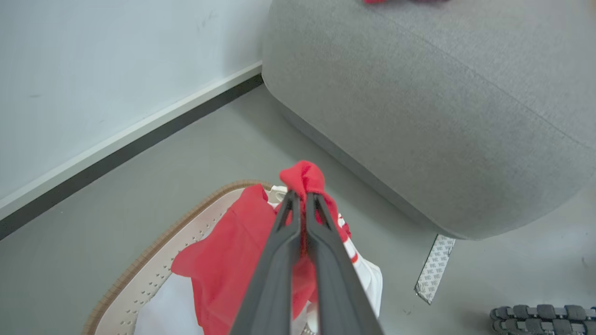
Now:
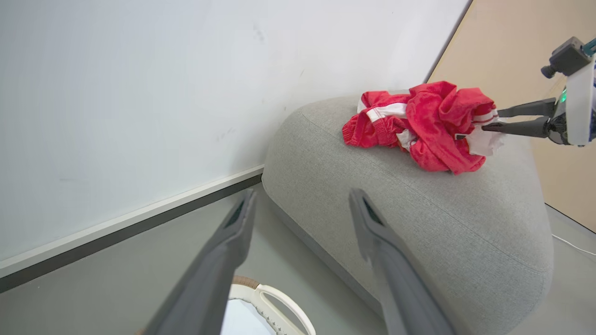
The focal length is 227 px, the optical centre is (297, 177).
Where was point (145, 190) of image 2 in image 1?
[132, 102]
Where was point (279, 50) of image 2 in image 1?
out of view
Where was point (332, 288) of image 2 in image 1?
[349, 186]
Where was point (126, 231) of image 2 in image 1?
[128, 150]
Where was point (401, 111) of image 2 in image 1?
out of view
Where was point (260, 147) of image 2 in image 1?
[255, 36]
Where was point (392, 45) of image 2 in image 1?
out of view
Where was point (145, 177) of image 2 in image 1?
[125, 85]
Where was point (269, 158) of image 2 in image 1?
[267, 45]
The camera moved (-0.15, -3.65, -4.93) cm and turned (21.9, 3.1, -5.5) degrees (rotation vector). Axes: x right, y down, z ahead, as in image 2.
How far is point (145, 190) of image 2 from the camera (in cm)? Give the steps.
In image 1: (132, 102)
Lens distortion: small
With the camera's turn undone = (132, 102) rotated by (-21.9, -3.1, 5.5) degrees = (127, 175)
Disparity in x = 127 − 145 = -18 px
Pixels from centre = 127 − 297 = -170 px
Depth = (focal length × move right − pixels from centre × move ahead) ÷ disparity = (227 × (-0.15) − (-170) × (-4.93)) ÷ (-18) = (-34.05 − 838.1) ÷ (-18) = -872.15 ÷ (-18) = 48.5 cm
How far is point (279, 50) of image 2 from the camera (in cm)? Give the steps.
In image 1: out of view, so can't triangulate
Depth by eye ≈ 51.5 cm
